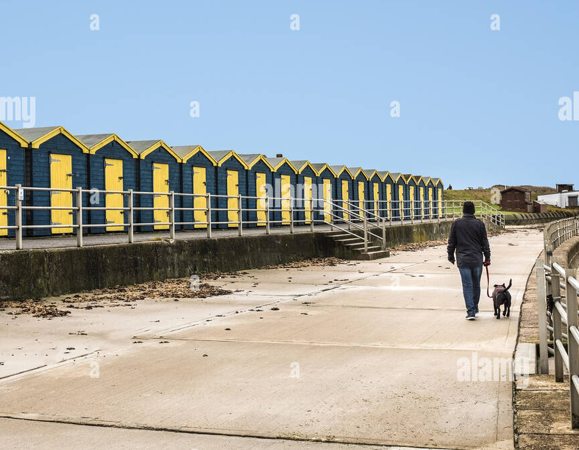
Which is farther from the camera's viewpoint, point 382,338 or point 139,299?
point 139,299

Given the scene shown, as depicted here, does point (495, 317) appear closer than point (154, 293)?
Yes

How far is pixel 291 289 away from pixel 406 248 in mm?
16958

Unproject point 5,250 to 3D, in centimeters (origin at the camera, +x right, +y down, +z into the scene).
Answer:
(-494, 44, 1293)

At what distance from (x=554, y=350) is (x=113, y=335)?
5.22 metres

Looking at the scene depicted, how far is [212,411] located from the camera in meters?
5.57

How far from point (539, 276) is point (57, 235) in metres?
18.1

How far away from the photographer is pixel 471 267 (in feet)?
35.8

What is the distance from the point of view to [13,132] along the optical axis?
2095cm

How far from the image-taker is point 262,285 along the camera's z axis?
15.7m

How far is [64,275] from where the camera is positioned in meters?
13.8

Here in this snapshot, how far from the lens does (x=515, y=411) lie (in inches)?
215

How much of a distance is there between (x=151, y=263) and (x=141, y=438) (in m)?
11.7

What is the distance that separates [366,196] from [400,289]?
29238 millimetres

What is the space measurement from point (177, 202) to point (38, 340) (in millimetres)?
18188

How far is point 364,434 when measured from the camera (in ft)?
16.3

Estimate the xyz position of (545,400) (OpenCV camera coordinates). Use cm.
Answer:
(195, 134, 563)

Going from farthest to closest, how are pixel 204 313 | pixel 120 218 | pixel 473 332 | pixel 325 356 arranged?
pixel 120 218, pixel 204 313, pixel 473 332, pixel 325 356

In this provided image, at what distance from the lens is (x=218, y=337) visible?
8940mm

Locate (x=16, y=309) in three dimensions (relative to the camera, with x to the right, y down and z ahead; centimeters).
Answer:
(-430, 134, 1173)

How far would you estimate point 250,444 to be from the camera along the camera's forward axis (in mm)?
4747

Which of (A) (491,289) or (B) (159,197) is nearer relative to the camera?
(A) (491,289)

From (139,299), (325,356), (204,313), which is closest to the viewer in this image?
(325,356)
